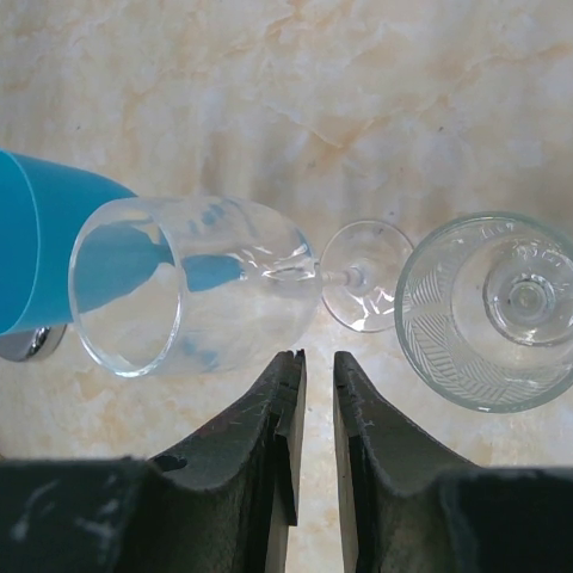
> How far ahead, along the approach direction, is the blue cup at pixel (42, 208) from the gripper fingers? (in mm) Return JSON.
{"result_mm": 84}
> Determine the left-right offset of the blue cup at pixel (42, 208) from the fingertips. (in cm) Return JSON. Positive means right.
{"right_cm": -11.5}
